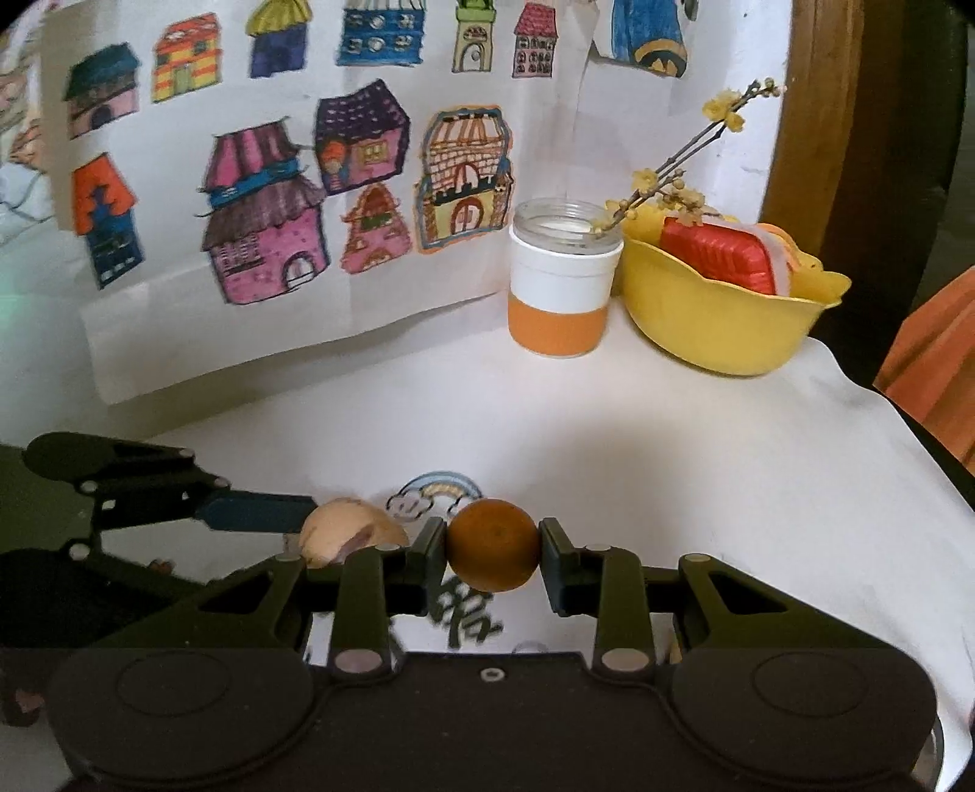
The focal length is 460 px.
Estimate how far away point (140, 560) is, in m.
0.195
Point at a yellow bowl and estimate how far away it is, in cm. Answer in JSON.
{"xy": [726, 328], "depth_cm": 29.1}
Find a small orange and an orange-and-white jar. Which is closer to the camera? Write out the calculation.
Small orange: pixel (492, 540), depth ≈ 13.3 cm
Orange-and-white jar: pixel (563, 265), depth ≈ 29.2 cm
Comparison: 13.3 < 29.2
Closer to the camera: small orange
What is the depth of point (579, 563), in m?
0.105
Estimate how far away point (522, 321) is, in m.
0.342
